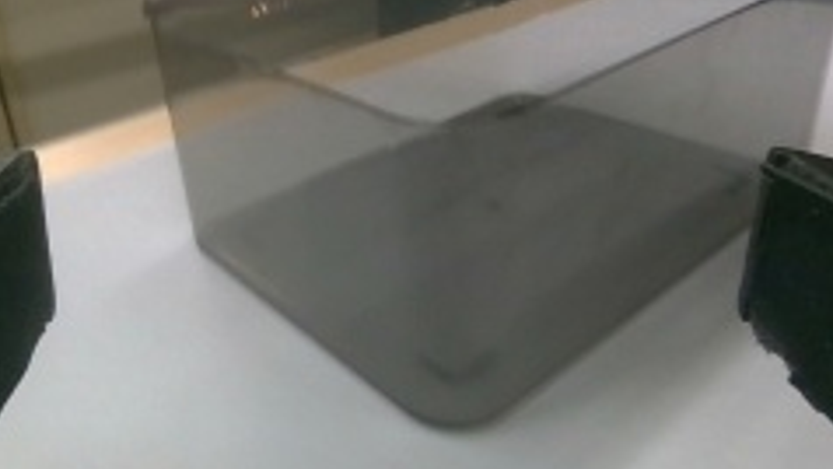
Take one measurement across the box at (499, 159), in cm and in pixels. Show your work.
True size: about 25.5 cm
Endpoints: (193, 232), (823, 84)
Apparent size = sqrt((823 - 193)^2 + (232 - 84)^2) = 647 px
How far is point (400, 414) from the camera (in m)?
0.230
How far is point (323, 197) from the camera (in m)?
0.226
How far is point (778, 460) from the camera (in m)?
0.204
